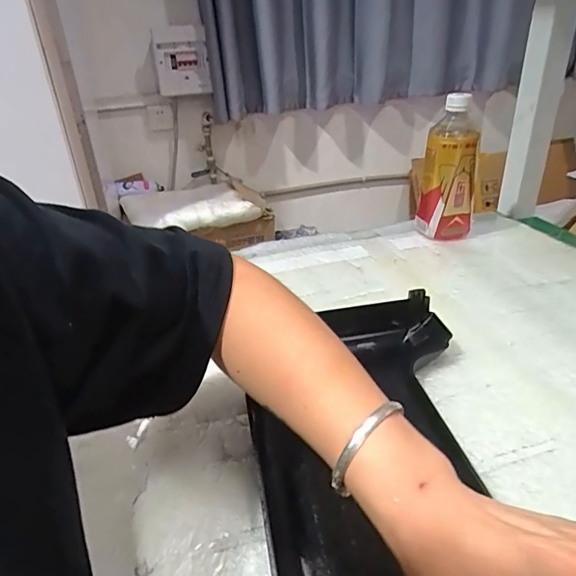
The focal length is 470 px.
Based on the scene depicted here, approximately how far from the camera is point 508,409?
14.91 inches

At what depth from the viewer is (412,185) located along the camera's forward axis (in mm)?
2123

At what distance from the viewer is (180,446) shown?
361 millimetres

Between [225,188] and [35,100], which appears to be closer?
[35,100]

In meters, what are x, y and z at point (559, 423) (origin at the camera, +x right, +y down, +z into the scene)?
(0.207, 0.103, 0.359)

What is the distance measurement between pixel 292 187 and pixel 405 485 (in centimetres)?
180.1

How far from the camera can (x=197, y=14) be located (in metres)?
1.471

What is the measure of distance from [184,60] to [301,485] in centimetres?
153.2

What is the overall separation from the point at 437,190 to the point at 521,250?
137 millimetres

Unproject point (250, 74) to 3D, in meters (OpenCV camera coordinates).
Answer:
(-0.126, -0.727, 1.612)

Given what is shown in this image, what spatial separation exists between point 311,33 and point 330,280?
124.0cm

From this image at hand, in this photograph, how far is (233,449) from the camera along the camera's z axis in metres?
0.355

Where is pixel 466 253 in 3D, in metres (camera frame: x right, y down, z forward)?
(0.231, -0.044, 0.613)

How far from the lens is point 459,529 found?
0.201 metres

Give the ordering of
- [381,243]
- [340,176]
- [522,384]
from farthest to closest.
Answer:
[340,176] → [381,243] → [522,384]

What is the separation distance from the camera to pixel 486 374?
1.354 ft

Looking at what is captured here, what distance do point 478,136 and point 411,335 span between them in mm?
290

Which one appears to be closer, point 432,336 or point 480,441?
point 480,441

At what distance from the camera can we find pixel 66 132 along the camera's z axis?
1204mm

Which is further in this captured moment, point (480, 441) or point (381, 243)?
point (381, 243)

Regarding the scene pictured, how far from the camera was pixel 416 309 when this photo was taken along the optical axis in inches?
17.71

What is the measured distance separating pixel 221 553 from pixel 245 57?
160.9 cm

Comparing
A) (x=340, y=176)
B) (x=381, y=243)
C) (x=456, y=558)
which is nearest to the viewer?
(x=456, y=558)
